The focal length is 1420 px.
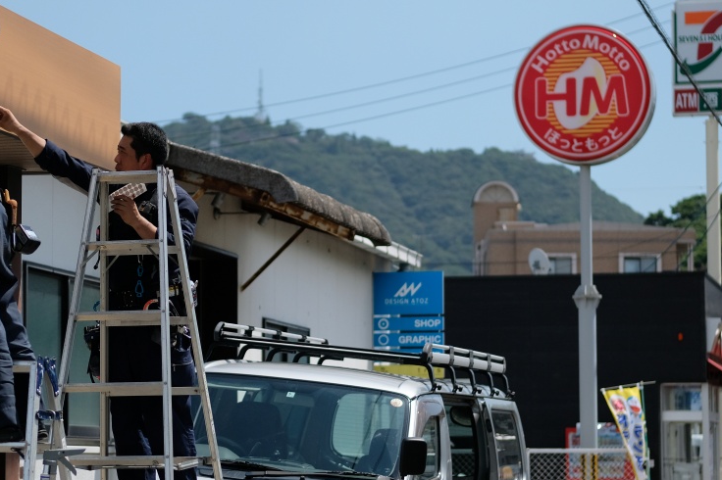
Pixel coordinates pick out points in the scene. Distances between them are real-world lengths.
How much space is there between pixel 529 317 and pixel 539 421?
212cm

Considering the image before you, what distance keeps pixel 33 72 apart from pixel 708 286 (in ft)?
74.1

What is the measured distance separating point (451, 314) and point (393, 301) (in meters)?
8.48

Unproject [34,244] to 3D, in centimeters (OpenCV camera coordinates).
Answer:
(-139, 2, 603)

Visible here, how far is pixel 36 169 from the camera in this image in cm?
906

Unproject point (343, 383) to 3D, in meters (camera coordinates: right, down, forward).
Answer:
(-0.12, 1.00, 9.88)

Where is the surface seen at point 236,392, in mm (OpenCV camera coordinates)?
(-862, 1060, 9868)

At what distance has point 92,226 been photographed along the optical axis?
6527mm

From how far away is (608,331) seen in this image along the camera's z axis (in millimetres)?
28533

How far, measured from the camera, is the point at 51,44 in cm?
850

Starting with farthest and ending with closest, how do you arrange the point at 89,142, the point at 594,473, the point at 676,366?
the point at 676,366, the point at 594,473, the point at 89,142

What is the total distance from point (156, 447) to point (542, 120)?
15080mm

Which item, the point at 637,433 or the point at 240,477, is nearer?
the point at 240,477

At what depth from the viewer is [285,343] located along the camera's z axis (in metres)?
10.5

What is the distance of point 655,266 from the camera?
7615 cm

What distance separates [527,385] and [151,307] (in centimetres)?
2267

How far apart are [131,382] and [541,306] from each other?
76.8 feet

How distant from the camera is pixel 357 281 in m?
20.6

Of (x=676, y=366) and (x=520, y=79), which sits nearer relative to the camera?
(x=520, y=79)

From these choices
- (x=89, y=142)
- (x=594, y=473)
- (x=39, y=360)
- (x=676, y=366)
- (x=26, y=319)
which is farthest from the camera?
(x=676, y=366)

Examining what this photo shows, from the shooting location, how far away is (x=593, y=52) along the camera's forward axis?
20795 mm

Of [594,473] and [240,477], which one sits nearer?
[240,477]

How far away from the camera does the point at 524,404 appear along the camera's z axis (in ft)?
94.8
